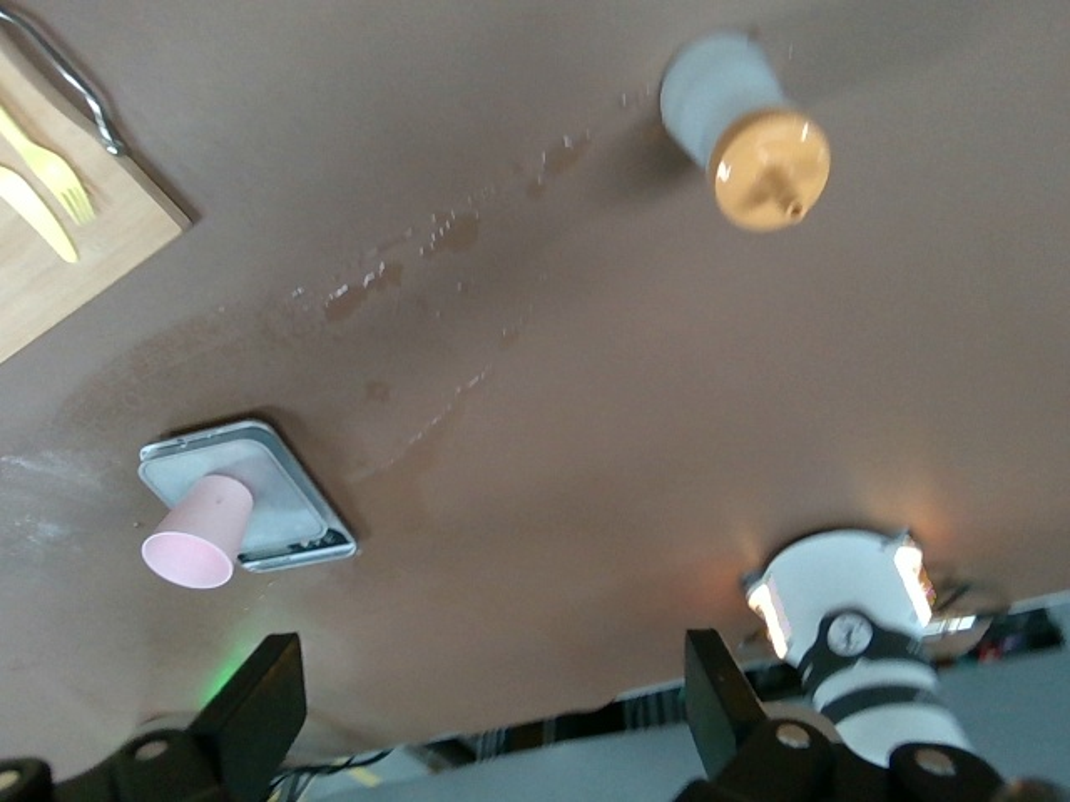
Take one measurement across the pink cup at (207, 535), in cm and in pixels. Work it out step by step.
Physical size ≈ 7.4 cm
Edge pixels: (173, 507), (235, 559)
Apparent size = √((235 - 173)² + (559 - 507)²) = 81 px
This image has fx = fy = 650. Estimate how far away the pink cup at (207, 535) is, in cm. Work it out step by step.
Distance from the camera = focal length × physical size / apparent size = 650 × 7.4 / 81 = 59.4 cm
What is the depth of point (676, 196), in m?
0.473
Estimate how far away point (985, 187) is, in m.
0.461
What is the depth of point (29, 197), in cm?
46.7
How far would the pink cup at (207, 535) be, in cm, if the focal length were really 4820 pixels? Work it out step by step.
Distance from the camera = focal length × physical size / apparent size = 4820 × 7.4 / 81 = 440.3 cm
